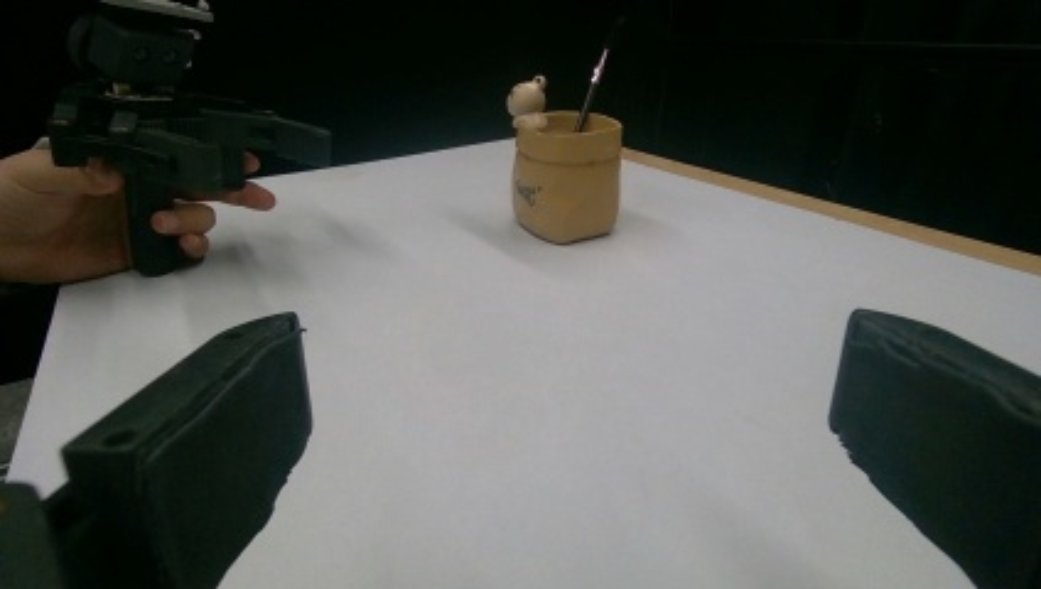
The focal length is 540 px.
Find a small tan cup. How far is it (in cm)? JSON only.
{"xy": [565, 160], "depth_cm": 34.8}
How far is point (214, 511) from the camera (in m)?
0.063
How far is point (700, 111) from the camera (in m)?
1.495
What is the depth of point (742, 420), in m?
0.215
